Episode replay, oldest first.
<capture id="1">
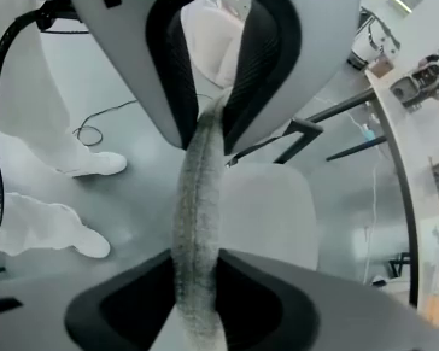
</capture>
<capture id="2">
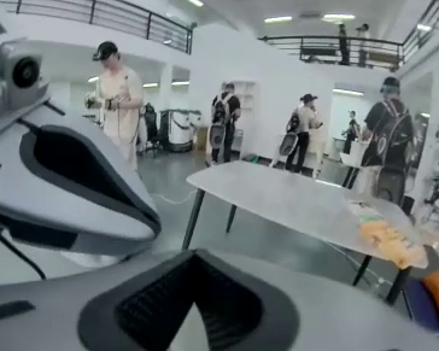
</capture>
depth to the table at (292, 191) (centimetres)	101.3
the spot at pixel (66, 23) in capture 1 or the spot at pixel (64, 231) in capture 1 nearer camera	spot at pixel (64, 231) in capture 1
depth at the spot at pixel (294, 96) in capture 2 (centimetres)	363.6
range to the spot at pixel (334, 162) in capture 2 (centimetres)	489.8
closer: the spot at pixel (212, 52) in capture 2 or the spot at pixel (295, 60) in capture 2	spot at pixel (295, 60) in capture 2
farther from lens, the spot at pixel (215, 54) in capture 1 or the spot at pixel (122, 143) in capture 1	spot at pixel (215, 54) in capture 1
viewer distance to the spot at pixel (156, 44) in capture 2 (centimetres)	369.1
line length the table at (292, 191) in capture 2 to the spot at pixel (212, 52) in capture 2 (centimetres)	460.7
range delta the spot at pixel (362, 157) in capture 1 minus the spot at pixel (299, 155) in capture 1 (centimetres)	37.6
